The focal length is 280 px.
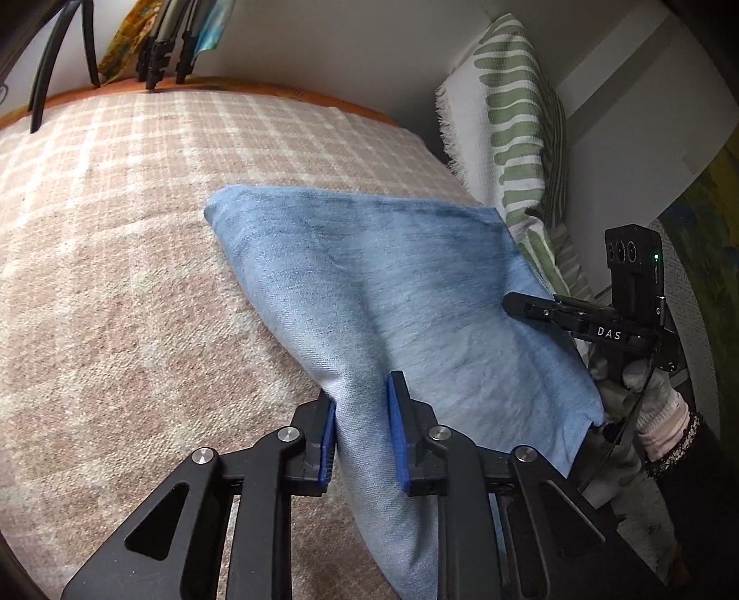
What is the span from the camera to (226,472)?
0.203ft

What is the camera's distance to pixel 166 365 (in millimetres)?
96

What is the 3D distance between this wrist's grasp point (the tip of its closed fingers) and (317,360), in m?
0.039

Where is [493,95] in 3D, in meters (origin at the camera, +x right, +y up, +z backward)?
(0.246, 0.401, -0.386)

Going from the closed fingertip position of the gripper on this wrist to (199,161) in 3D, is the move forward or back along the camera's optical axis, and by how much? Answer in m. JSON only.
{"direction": "forward", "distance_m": 0.032}

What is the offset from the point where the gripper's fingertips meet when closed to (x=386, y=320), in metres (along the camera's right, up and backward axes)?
(0.013, 0.027, -0.031)

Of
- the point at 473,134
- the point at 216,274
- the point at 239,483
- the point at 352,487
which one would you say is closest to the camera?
the point at 239,483

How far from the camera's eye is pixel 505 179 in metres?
0.444

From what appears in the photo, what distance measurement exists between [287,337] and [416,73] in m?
0.579

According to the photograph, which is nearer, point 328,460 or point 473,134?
point 328,460

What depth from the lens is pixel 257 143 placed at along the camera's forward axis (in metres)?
0.208

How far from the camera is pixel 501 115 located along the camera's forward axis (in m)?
0.402

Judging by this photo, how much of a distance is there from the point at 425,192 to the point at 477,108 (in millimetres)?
278

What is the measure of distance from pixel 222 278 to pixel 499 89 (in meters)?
0.576

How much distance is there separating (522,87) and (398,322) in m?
0.538

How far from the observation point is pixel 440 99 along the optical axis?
0.446 m

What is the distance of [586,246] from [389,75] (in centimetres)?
106.6

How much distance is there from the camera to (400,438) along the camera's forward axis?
8.1 cm

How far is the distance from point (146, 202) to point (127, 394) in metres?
0.113

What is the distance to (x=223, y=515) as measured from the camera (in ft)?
0.172

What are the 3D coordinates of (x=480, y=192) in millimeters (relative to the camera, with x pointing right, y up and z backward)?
(221, 216, -479)

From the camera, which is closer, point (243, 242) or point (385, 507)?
point (385, 507)

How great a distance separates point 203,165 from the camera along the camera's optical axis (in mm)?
163

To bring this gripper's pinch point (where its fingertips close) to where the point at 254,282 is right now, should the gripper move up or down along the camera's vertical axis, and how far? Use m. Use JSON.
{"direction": "up", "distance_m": 0.044}

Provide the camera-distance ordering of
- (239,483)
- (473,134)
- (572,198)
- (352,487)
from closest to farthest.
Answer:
(239,483), (352,487), (473,134), (572,198)

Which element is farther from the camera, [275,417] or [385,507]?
[275,417]

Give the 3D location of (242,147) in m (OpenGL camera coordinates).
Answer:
(-0.101, 0.133, -0.195)
